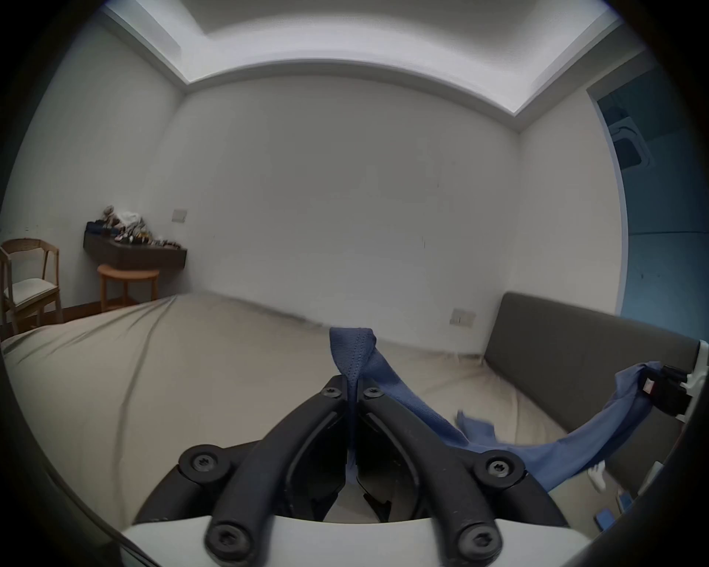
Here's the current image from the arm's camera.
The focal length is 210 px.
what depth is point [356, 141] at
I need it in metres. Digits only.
1.145
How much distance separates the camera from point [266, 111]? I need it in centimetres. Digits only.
112.7
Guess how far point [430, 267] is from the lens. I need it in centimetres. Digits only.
120.8
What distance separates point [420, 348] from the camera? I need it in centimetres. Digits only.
123.5
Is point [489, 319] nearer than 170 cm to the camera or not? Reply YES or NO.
YES.
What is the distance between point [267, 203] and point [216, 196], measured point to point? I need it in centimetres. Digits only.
44.1
